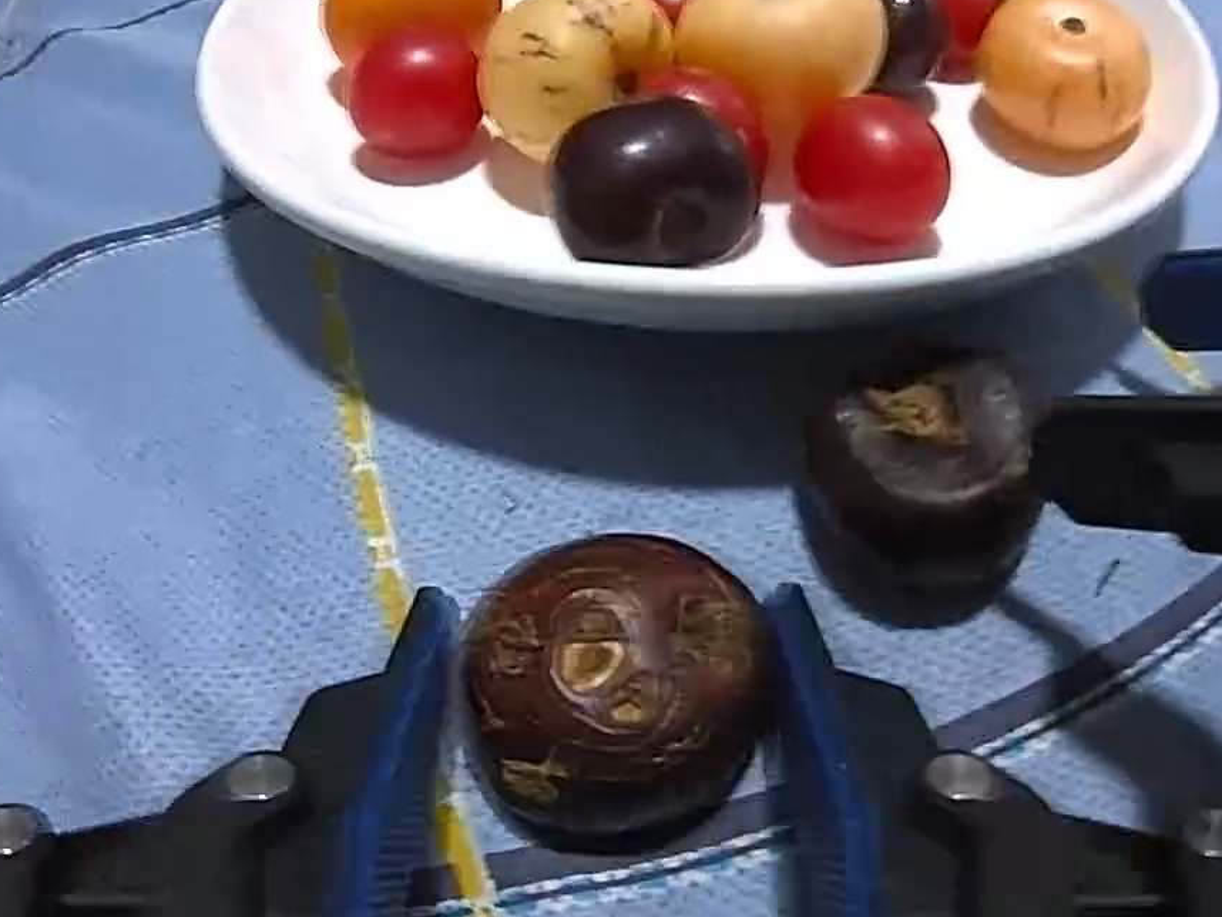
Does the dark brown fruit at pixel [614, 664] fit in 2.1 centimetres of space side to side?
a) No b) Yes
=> a) No
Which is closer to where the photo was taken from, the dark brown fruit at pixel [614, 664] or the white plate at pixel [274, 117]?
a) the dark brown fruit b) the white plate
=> a) the dark brown fruit
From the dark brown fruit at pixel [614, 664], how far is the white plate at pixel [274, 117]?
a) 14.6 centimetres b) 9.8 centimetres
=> a) 14.6 centimetres
